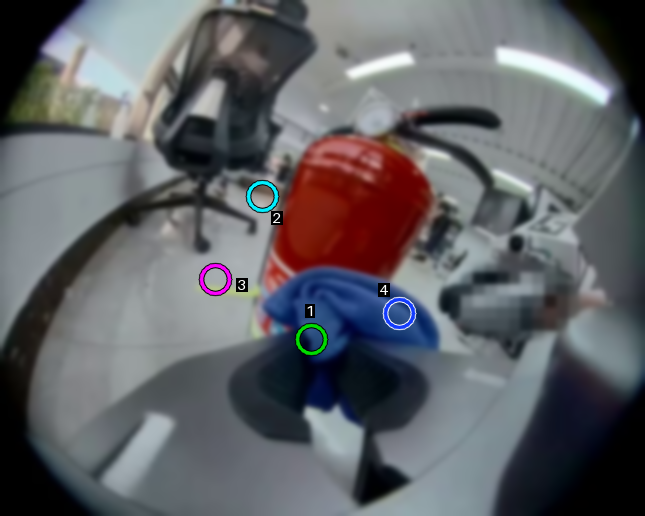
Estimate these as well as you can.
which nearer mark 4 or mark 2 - Mark 4.
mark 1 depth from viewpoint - 0.086m.
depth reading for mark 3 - 0.445m.
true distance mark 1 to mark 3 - 0.501m.
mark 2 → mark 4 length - 2.862m.
